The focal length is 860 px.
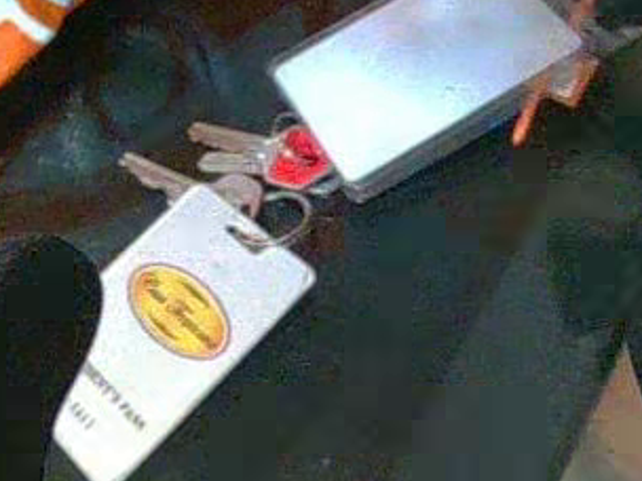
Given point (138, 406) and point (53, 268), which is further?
point (138, 406)

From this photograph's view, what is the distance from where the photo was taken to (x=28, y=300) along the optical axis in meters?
0.09

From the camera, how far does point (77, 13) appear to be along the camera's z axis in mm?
301

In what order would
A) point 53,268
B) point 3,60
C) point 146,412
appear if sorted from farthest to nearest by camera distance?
1. point 3,60
2. point 146,412
3. point 53,268

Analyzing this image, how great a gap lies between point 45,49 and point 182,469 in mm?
158

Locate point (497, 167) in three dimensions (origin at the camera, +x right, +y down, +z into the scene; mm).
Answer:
(51, -21, 254)

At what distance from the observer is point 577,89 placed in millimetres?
243

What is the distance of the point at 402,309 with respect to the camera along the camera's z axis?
23.8 cm

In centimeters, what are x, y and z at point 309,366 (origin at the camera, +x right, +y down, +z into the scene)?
(-0.3, 3.3, 23.1)

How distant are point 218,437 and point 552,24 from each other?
0.476 feet

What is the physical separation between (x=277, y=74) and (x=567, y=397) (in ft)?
0.39

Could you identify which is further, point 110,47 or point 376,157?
point 110,47

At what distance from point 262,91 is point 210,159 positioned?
0.03m

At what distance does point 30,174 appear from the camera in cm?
27.0

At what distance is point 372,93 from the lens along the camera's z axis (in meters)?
0.24

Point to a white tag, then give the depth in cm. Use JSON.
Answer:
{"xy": [176, 334], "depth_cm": 22.3}

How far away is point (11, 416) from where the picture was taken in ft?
0.26

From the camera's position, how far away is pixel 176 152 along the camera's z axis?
26.4 cm

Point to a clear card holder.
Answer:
(436, 66)
